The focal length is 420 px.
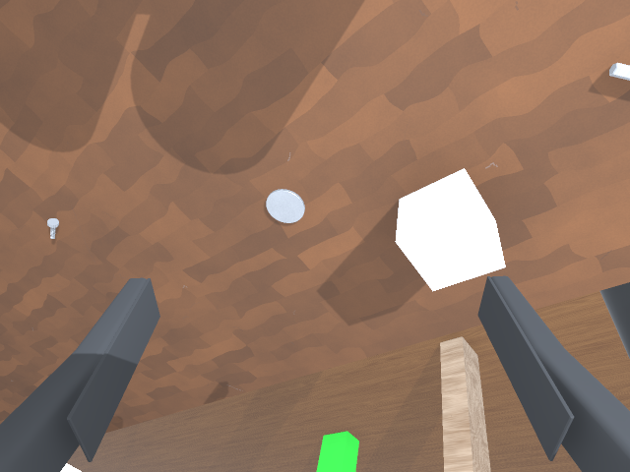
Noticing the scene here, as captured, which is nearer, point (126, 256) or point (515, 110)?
point (515, 110)

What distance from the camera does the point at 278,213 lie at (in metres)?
0.257

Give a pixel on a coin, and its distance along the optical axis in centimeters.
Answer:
(285, 206), 25.2 centimeters

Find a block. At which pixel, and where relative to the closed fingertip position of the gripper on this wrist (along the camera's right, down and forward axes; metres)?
[449,232], offset (0.062, -0.018, 0.085)

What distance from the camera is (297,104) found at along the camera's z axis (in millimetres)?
212

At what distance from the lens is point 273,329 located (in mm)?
335

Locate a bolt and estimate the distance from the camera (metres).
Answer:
(52, 225), 0.300 metres

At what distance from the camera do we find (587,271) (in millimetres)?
240

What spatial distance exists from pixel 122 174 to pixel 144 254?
0.069 metres

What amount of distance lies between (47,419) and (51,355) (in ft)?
1.466

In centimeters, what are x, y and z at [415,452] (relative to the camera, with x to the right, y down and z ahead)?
(55.7, 119.8, 230.3)

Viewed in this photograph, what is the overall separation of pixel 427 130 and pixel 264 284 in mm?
160

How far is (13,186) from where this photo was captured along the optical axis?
292 mm

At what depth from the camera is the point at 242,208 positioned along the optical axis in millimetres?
263

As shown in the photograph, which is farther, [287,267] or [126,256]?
[126,256]

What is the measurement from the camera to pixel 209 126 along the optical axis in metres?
0.231

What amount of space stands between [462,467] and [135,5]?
146.2 centimetres

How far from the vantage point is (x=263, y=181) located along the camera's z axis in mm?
246

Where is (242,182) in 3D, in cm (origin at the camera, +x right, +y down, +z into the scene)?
(-4.3, -3.2, 25.0)

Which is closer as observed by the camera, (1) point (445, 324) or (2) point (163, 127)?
(2) point (163, 127)
